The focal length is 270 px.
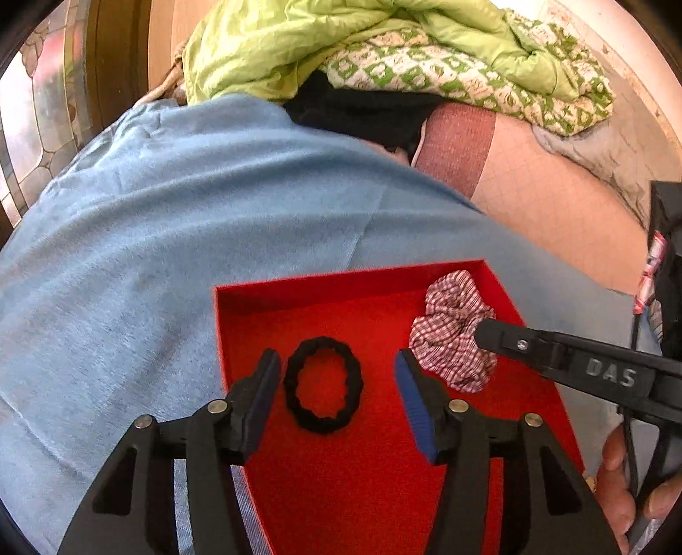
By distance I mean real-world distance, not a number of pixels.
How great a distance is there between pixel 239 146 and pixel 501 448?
33.7 centimetres

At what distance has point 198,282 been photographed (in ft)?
0.584

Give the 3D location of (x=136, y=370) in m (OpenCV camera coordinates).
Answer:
(-0.133, 0.059, 0.126)

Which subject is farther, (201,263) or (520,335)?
(201,263)

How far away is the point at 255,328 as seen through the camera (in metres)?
0.169

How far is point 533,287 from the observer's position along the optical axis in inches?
11.40

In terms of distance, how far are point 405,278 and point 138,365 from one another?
0.207 meters

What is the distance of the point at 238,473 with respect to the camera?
0.366ft

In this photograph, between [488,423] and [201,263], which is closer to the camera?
[488,423]

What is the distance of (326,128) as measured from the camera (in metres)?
0.377

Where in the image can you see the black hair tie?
[323, 384]

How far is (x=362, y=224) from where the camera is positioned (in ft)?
0.866

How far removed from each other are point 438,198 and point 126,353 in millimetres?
405

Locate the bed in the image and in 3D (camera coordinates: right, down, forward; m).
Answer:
[167,222], at (-0.155, -0.051, 0.198)

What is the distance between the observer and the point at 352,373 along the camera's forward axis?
0.527 feet

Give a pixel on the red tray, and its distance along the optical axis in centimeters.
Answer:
(349, 280), 18.7 centimeters

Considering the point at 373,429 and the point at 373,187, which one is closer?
the point at 373,429

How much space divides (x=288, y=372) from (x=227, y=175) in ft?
0.680

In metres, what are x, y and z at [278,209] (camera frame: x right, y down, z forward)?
(-0.060, -0.065, 0.242)

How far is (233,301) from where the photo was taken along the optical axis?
0.159m
